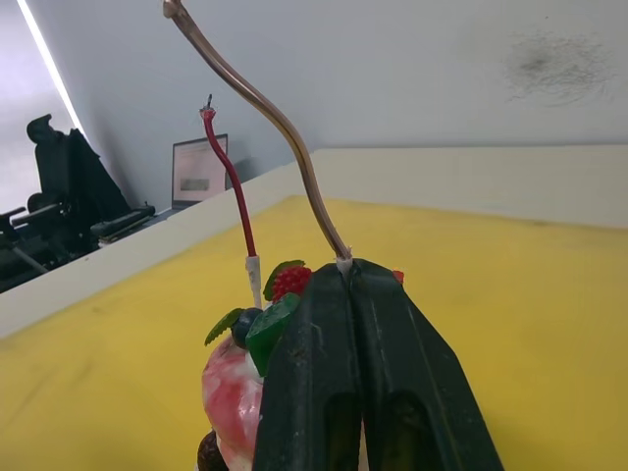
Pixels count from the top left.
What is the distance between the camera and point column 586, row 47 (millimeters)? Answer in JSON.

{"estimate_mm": 464}

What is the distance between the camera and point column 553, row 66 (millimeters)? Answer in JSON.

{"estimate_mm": 496}

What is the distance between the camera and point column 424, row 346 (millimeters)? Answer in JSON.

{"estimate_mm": 66}

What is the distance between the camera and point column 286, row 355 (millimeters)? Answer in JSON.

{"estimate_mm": 66}

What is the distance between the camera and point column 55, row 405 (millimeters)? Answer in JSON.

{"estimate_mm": 244}

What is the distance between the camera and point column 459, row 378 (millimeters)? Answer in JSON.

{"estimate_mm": 63}

